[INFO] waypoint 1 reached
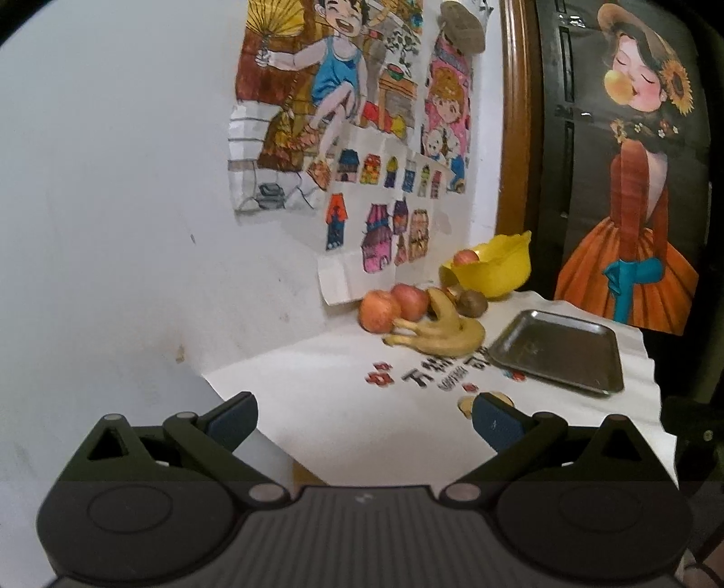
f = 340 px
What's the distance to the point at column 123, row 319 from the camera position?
~25.3cm
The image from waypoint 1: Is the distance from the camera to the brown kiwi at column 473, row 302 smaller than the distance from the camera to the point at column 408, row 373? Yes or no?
no
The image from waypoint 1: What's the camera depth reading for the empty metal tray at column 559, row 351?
~46.9cm
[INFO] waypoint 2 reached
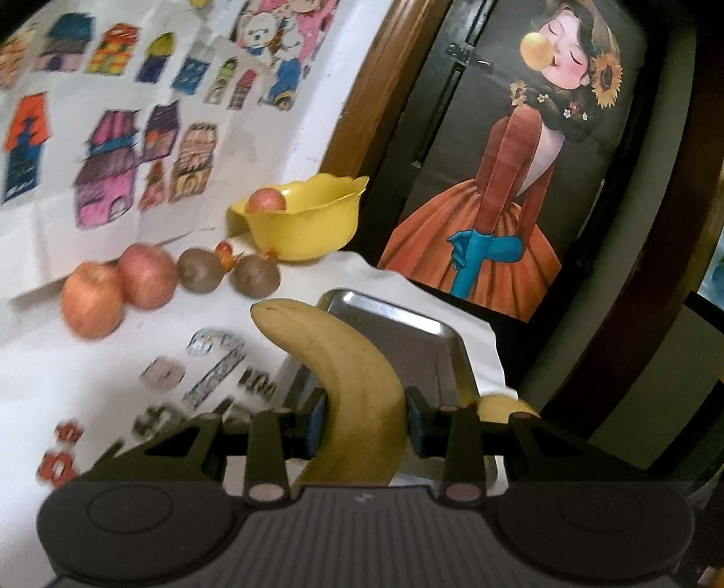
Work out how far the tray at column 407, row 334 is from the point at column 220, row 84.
~40.7cm
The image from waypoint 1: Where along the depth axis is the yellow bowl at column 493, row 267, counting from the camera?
~63.4cm
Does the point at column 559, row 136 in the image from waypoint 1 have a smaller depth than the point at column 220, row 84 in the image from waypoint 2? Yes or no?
no
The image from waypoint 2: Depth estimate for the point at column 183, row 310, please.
~31.2cm
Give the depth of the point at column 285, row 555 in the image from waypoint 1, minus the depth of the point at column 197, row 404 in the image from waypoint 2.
-18.4cm
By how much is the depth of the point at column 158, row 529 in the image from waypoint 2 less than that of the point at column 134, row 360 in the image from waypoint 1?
22.6cm
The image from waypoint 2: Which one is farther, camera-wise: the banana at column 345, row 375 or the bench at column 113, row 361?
the bench
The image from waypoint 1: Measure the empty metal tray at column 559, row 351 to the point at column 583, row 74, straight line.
~97.5cm
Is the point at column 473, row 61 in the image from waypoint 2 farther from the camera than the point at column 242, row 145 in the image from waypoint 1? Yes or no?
yes
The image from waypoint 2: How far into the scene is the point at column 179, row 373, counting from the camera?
~24.2cm
